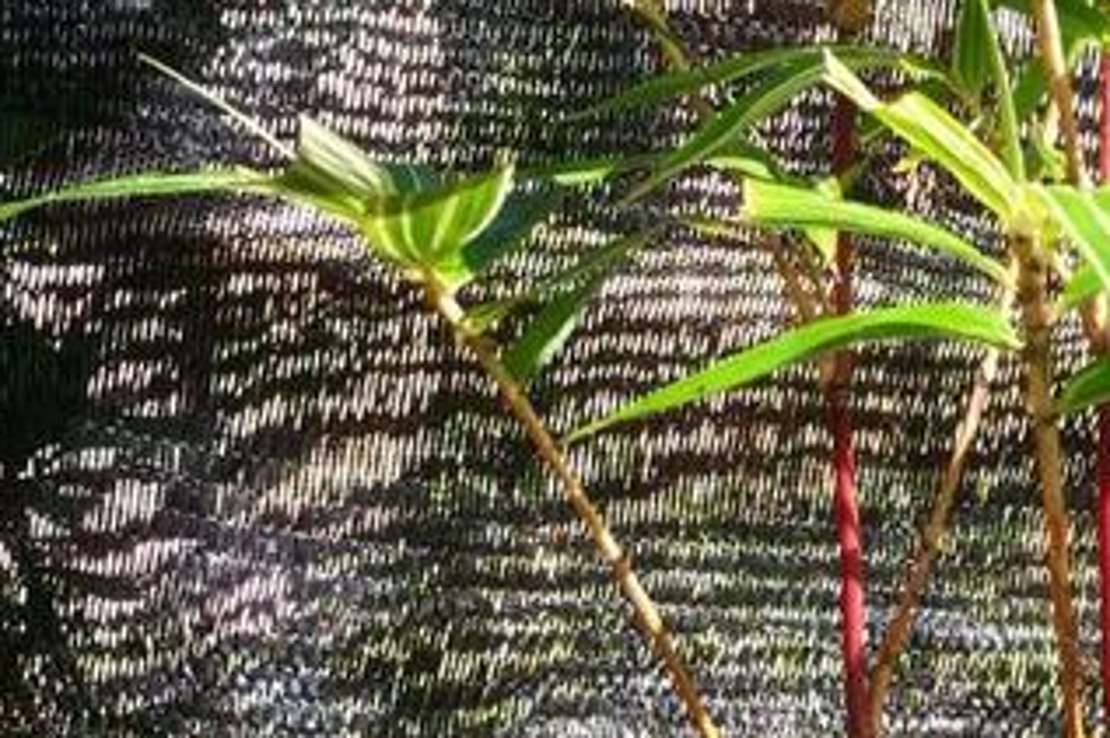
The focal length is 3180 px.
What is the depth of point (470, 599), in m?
1.34
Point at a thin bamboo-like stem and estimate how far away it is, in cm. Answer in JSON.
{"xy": [667, 659], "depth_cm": 101.8}
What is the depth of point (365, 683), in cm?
134.4
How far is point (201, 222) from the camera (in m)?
1.27
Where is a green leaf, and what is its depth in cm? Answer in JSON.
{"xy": [814, 351], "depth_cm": 87.6}
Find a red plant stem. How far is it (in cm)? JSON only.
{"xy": [859, 718], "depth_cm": 101.1}
